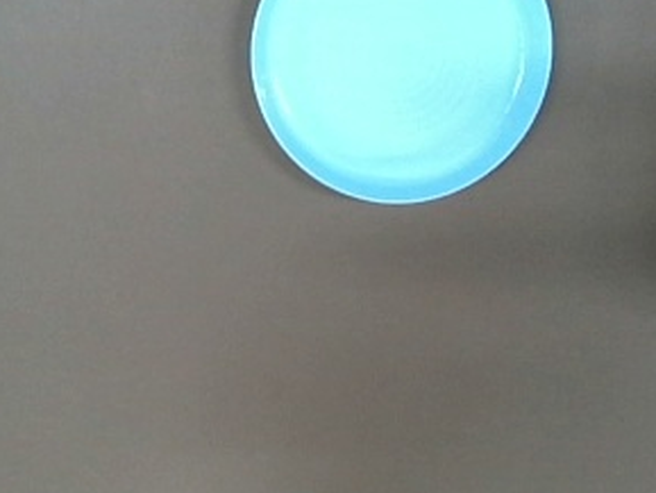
1. What distance is point (348, 73) from the camera at? Reply in plain English.
Point (348, 73) has a depth from the camera of 22.1 inches.
2. What depth would a depth sensor at the camera report for point (1, 407)? Reply in plain English.
The estimated depth of point (1, 407) from the camera is 24.2 inches.
3. What's the z-distance of point (175, 216) from the camera? Reply in plain English.
The camera's distance to point (175, 216) comes out to 23.0 inches.
4. Depth estimate for the blue plate near (400, 51), please. Reply in plain English.
The depth of the blue plate near (400, 51) is 22.0 inches.
5. I want to know how far the blue plate near (400, 51) is from point (1, 407). Reply in plain English.
A straight line from the blue plate near (400, 51) to point (1, 407) would be 14.6 inches long.
6. Distance of point (5, 221) from camera < 44 inches? Write 1 for yes and 0 for no.
1
7. distance from camera to point (459, 437)? Reply in plain English.
From the viewpoint of this photo, point (459, 437) is 25.0 inches away.
8. If you measured straight from point (146, 410) to point (434, 73) with a ruler, what would you get? Reply in plain English.
As the crow flies, point (146, 410) to point (434, 73) is 12.0 inches.
